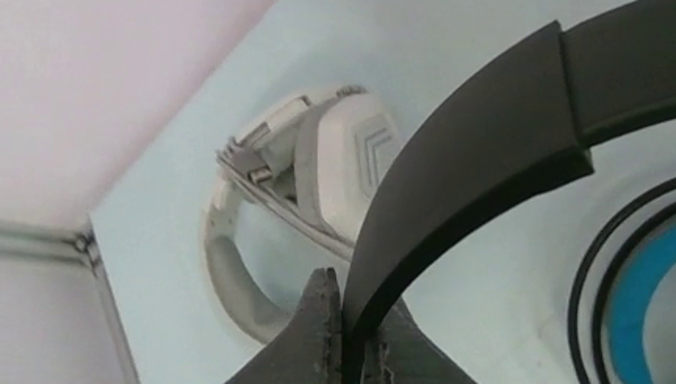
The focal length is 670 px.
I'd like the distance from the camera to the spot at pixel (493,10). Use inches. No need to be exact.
Its depth is about 20 in.

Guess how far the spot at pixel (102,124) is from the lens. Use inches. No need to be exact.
27 in.

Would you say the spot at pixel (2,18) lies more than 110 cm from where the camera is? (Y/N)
N

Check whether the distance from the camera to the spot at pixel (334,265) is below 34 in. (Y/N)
Y

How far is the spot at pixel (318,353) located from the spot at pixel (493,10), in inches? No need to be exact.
Just about 18 in.

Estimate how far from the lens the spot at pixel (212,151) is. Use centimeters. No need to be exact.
66 cm.

